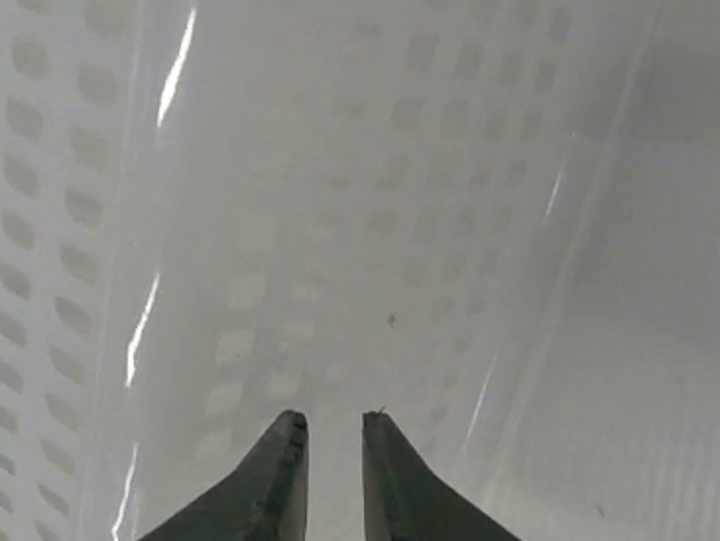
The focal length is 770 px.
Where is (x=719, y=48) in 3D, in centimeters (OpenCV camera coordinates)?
(7.4, -4.6, 16.4)

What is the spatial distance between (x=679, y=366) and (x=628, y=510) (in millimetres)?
40

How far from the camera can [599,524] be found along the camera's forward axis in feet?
0.629

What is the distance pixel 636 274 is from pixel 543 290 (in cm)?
2.4

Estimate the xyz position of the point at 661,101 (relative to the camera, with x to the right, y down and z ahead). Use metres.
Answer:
(0.065, -0.036, 0.170)

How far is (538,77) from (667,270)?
5.5cm

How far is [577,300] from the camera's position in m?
0.186

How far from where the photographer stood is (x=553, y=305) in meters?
0.189

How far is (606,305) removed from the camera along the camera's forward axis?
183mm

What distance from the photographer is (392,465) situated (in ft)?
0.353

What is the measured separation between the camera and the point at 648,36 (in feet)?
0.558

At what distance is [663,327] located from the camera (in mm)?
177

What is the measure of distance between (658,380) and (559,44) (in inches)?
3.22

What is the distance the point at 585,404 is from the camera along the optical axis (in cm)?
18.9

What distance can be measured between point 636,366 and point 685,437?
0.020m

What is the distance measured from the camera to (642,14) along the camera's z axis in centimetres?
17.1

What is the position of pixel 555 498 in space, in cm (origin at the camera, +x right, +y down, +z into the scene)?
(5.1, 6.0, 19.7)
